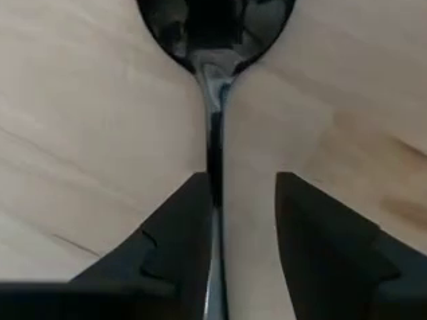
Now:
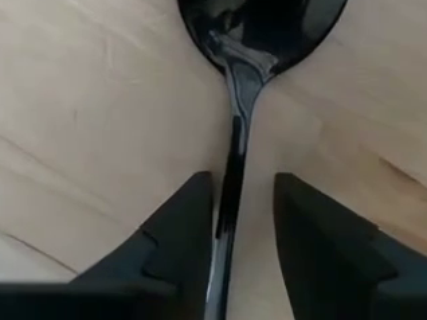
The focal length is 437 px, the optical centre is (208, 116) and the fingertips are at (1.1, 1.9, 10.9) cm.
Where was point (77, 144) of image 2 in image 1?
[100, 146]
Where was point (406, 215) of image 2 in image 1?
[422, 191]
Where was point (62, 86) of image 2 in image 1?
[83, 95]
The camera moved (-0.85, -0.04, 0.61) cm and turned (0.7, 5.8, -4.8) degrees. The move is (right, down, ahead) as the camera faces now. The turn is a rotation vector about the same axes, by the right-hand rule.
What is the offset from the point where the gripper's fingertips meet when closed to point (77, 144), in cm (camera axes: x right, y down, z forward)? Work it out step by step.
Match in image 1: (100, 146)
Lens distortion: small
Without the rotation = (100, 146) rotated by (-0.7, -5.8, 4.8) degrees = (49, 141)
Parallax in x = 49 - 77 = -28 px
Pixels from centre = 49 - 208 = -159 px
Depth = (focal length * move right - pixels from centre * move ahead) / parallax = (437 * (-0.85) - (-159) * 0.61) / (-28) = (-371.45 - (-96.99)) / (-28) = -274.46 / (-28) = 9.8 cm
Right of the camera = (x - centre x) * depth / focal length = (77 - 208) * 9.8 / 437 = -2.9 cm
Down from the camera = (y - centre y) * depth / focal length = (144 - 116) * 9.8 / 437 = 0.6 cm
From the fingertips = (right, down, depth) - fingertips = (-2.9, 0.6, 9.8) - (1.1, 1.9, 10.9) = (-4.0, -1.3, -1.1) cm
Between the fingers? maybe
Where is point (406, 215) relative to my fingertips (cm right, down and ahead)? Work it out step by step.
Match in image 1: (422, 191)
Lens distortion: small
Without the rotation = (422, 191) rotated by (-0.7, -5.8, 4.8) degrees = (363, 208)
Parallax in x = 363 - 406 = -43 px
Pixels from centre = 363 - 208 = 155 px
Depth = (focal length * move right - pixels from centre * move ahead) / parallax = (437 * (-0.85) - 155 * 0.61) / (-43) = (-371.45 - 94.55) / (-43) = -466 / (-43) = 10.8 cm
Right of the camera = (x - centre x) * depth / focal length = (406 - 208) * 10.8 / 437 = 4.9 cm
Down from the camera = (y - centre y) * depth / focal length = (215 - 116) * 10.8 / 437 = 2.4 cm
From the fingertips = (right, down, depth) - fingertips = (4.9, 2.4, 10.8) - (1.1, 1.9, 10.9) = (3.8, 0.5, -0.1) cm
Between the fingers? maybe
